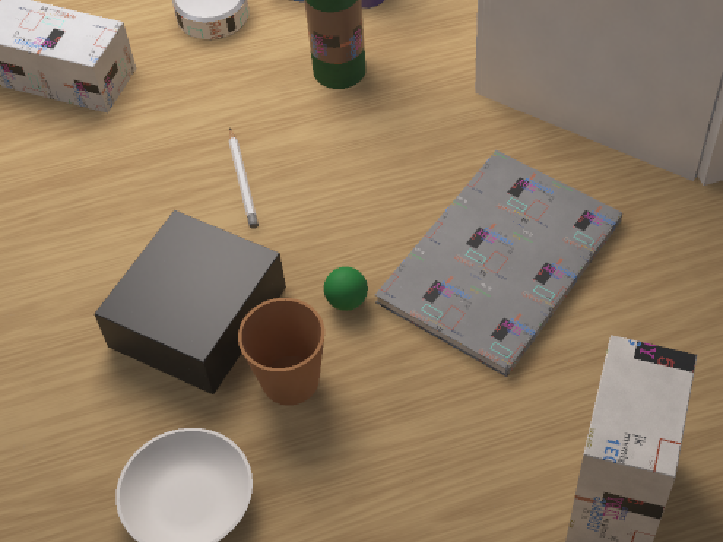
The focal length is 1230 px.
The straight-line distance between the ball seen at (345, 288) and the cup seen at (284, 346) is 8.0 cm.
The distance between the lens and the spot at (295, 323) is 113.9 cm.
Along the camera's viewing axis, the box seen at (190, 300) is 115.1 cm out.
The distance from the camera to the spot at (663, 365) is 96.1 cm.
